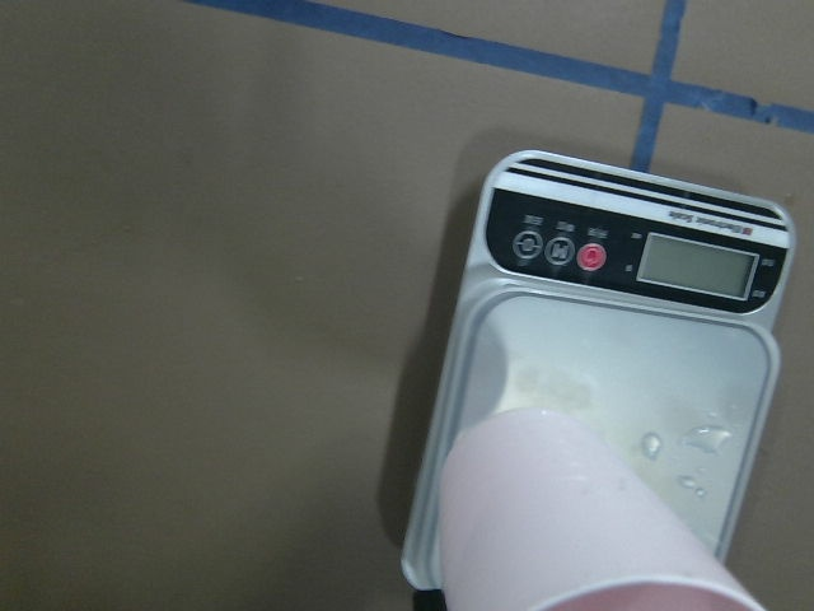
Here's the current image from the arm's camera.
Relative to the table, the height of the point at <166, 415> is 0.0 cm.
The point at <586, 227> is 2.1 cm above the table.
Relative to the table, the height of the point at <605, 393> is 3.5 cm.
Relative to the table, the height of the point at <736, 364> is 3.5 cm.
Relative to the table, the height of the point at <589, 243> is 2.1 cm.
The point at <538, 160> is 2.0 cm above the table.
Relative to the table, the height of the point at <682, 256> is 2.2 cm.
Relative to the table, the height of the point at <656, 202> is 2.1 cm.
